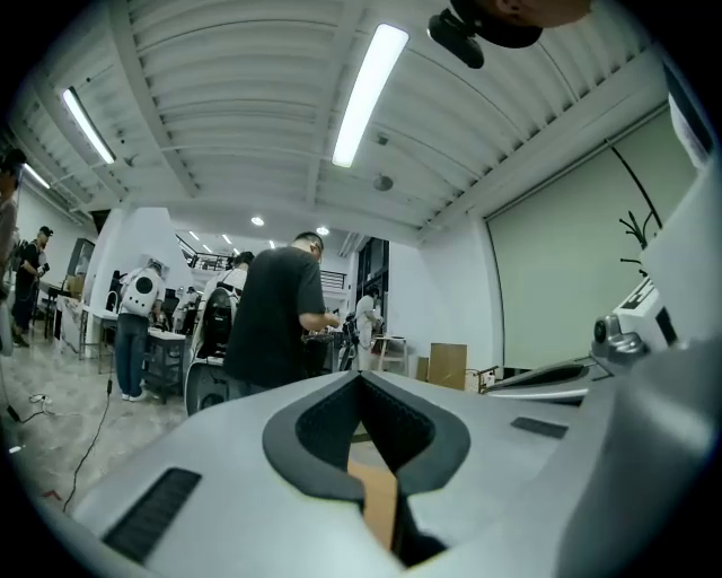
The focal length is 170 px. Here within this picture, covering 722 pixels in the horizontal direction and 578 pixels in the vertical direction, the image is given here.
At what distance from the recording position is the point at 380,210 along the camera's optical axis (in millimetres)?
2456

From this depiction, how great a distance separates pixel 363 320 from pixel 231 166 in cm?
280.6

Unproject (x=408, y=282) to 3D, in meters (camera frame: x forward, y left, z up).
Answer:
(3.166, -0.937, 0.110)

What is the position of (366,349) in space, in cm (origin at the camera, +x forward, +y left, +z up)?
(245.3, -9.6, -90.7)

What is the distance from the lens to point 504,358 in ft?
4.75

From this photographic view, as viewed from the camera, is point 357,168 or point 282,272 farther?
point 357,168

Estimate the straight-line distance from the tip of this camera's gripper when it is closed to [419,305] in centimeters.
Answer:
285.9

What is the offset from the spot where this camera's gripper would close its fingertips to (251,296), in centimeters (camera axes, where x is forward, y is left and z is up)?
(54.7, 47.1, 2.0)

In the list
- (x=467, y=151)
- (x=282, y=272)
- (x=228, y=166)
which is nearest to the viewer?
(x=282, y=272)

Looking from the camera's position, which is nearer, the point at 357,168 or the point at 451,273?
the point at 357,168

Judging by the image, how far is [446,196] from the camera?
6.665 feet

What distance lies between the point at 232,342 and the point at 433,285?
99.96 inches

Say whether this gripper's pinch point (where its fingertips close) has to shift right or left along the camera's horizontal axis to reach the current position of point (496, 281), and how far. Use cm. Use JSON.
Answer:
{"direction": "right", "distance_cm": 159.9}

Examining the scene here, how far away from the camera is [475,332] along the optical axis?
5.552ft

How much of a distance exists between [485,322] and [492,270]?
62.0 cm

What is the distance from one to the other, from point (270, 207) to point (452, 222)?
8.587 ft

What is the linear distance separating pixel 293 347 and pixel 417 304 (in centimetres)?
247.8

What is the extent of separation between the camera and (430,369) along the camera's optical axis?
218.6 cm

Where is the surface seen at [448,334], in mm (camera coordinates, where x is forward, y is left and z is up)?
(2072, -1176, -613)

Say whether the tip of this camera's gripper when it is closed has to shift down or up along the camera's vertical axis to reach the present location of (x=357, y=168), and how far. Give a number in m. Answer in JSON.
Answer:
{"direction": "up", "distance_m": 1.447}

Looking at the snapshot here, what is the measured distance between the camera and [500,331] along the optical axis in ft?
5.03

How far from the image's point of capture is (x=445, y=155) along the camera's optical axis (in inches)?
56.17

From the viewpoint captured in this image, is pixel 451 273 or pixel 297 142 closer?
pixel 297 142

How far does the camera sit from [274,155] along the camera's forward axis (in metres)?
1.52

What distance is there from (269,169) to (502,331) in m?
3.34

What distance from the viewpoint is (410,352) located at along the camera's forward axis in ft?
9.12

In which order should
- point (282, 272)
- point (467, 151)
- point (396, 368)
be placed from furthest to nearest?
point (396, 368) → point (467, 151) → point (282, 272)
